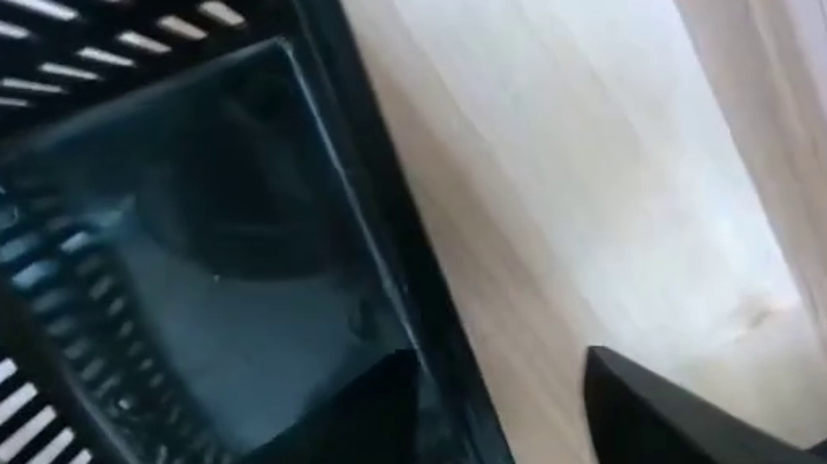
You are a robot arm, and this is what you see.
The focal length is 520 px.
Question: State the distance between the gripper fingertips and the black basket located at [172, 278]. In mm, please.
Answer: 77 millimeters from the fingertips.

